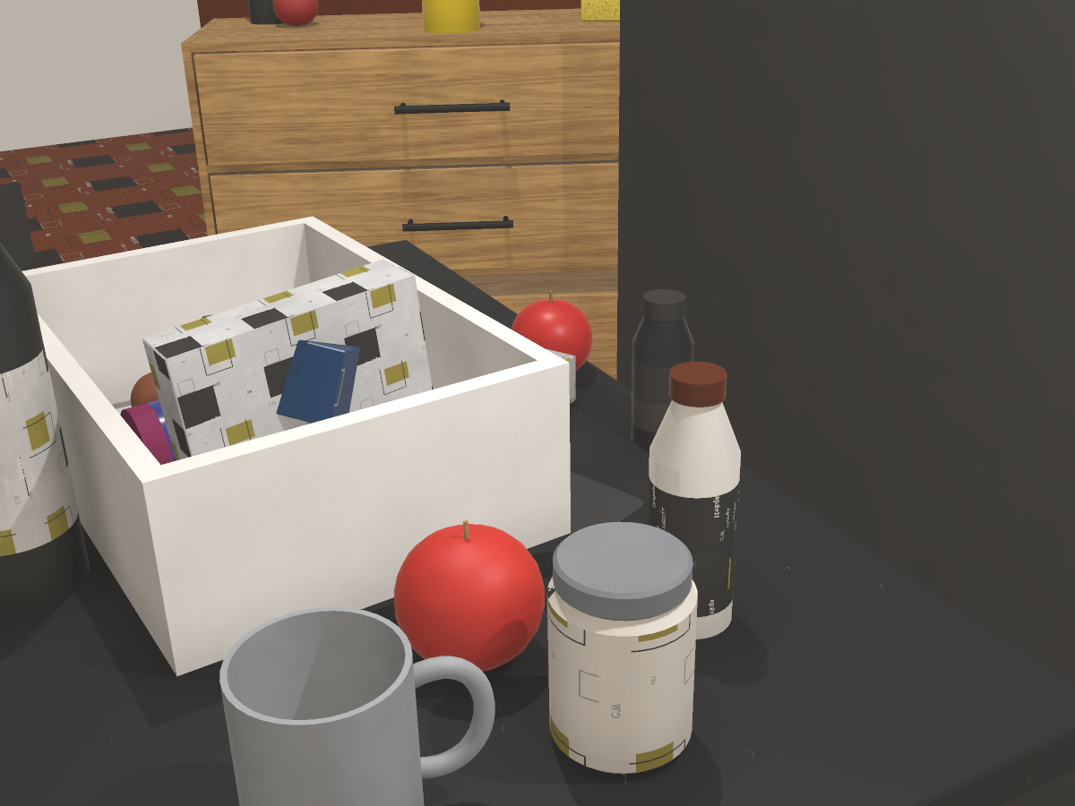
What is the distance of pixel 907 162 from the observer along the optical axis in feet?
3.477

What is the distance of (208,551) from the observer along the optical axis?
65.3 centimetres

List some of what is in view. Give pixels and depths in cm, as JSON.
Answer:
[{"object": "jar", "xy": [622, 647], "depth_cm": 55.6}]

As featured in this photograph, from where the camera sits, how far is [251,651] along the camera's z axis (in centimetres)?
54.9

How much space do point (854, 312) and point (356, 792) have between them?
0.789 metres

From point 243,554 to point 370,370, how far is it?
15.7 cm

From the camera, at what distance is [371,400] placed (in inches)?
30.68

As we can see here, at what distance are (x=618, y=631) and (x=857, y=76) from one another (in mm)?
707

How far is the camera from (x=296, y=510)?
2.213 feet

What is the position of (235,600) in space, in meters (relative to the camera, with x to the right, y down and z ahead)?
(-0.165, 0.108, 0.673)

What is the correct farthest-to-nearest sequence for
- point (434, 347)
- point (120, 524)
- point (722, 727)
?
point (434, 347) → point (120, 524) → point (722, 727)

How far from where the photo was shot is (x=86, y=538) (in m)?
0.803

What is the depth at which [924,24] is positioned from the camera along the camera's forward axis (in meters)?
1.008

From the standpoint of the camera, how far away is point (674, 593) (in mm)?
557

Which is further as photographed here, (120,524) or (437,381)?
(437,381)

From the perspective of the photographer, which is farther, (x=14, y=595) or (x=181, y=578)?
(x=14, y=595)

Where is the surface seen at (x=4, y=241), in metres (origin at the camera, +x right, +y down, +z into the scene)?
(-0.752, -0.228, 1.741)

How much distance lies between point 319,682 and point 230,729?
0.067m
